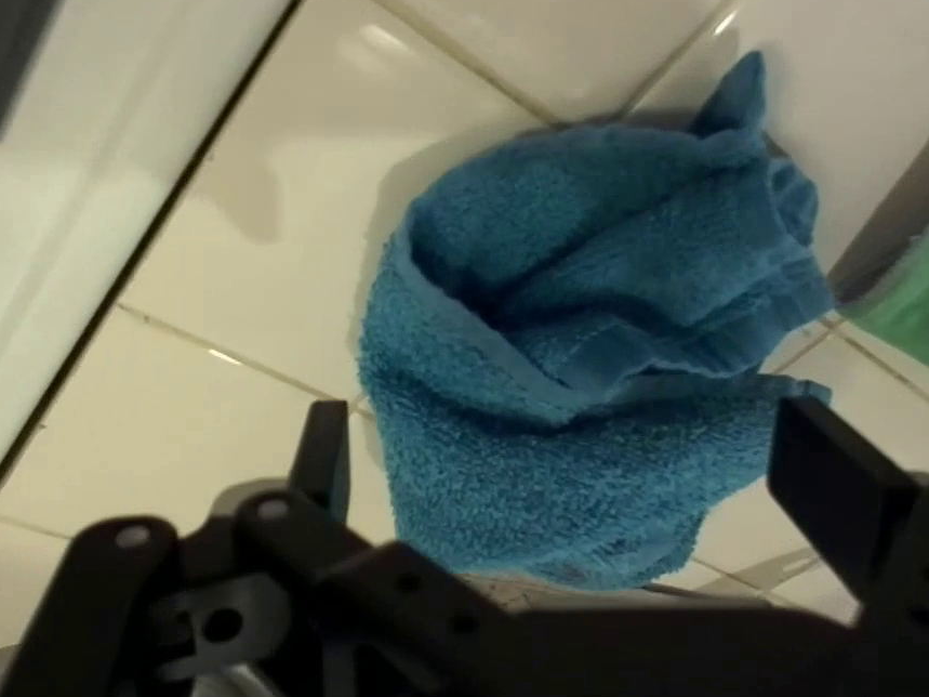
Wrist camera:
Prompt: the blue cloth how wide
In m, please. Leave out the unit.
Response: 0.124

